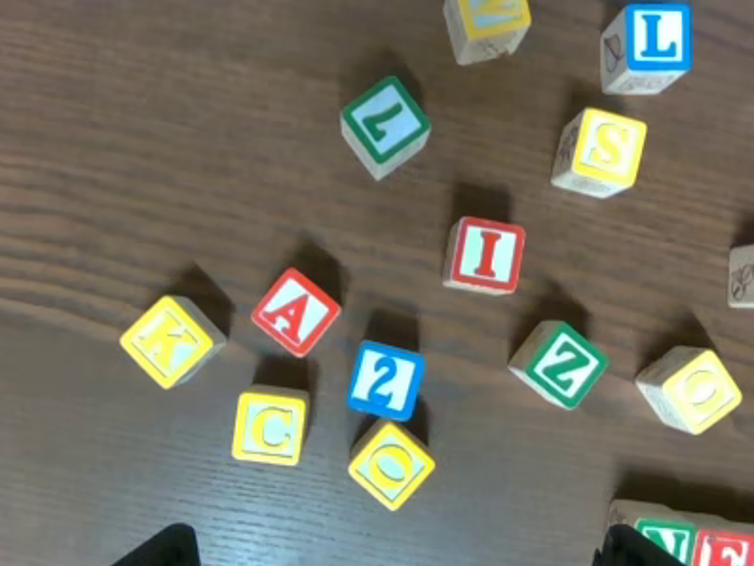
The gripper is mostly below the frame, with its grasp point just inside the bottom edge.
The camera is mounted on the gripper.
The remaining forward travel before the fingers are even with the green-faced cube near 382,122 is 8.5 in.
Relative to the gripper, the blue-framed block near 365,405 is on the left.
The horizontal and vertical correction to target the green-faced cube near 382,122 is 0.2 in left and 1.6 in up.
The forward distance from the fingertips along the gripper's axis to the yellow block near 392,466 is 6.1 in.
The remaining forward travel before the fingers are even with the blue-framed block near 365,405 is 6.5 in.
